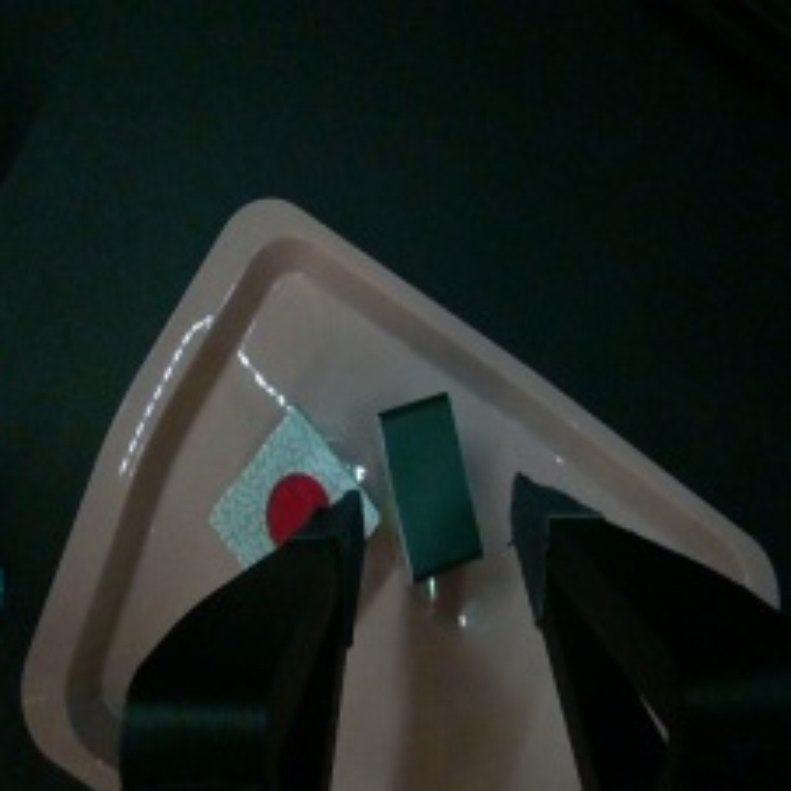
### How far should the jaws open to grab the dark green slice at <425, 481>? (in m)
0.020 meters

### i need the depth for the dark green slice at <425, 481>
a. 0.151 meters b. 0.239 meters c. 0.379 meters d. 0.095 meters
a

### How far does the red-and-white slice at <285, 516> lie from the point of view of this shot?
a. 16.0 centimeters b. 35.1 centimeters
a

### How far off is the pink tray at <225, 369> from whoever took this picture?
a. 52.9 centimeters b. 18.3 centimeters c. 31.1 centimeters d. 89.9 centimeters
b

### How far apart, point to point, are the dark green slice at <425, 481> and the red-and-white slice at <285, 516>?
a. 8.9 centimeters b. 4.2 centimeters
b

